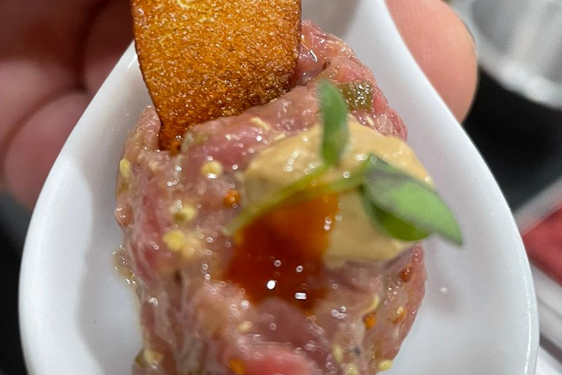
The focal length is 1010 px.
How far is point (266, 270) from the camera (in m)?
0.094
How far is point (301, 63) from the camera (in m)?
0.113
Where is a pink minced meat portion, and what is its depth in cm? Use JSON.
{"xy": [272, 340], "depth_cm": 9.3}
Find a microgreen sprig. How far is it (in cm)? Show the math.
Pixel: (370, 179)
Edge pixels: (314, 168), (457, 221)
Apparent size = √((457 - 314)² + (221 - 168)²) = 153 px
Actual size ≈ 1.3 cm
Depth = focal length · actual size / apparent size = 1010 · 1.3 / 153 = 8.6 cm
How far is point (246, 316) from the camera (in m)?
0.092
